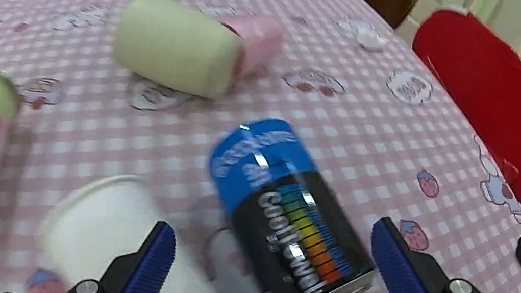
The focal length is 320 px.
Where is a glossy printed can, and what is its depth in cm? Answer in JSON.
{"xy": [304, 250], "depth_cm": 14.1}
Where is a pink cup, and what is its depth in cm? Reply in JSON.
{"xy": [262, 34], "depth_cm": 29.4}
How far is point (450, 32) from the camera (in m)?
0.563
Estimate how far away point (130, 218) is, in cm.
13.2
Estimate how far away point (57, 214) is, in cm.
11.8
